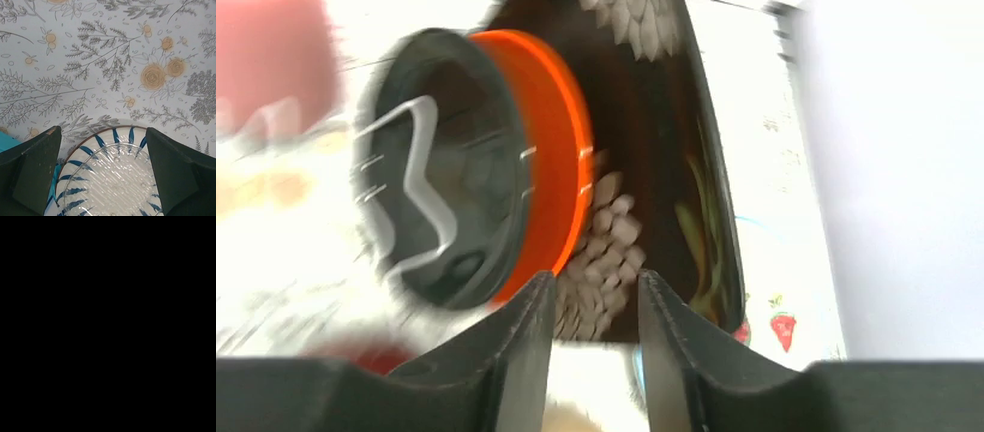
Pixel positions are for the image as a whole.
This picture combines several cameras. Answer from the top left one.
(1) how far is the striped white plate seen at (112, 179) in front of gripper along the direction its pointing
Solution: 0.8 centimetres.
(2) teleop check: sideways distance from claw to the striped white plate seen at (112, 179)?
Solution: 1.3 centimetres to the right.
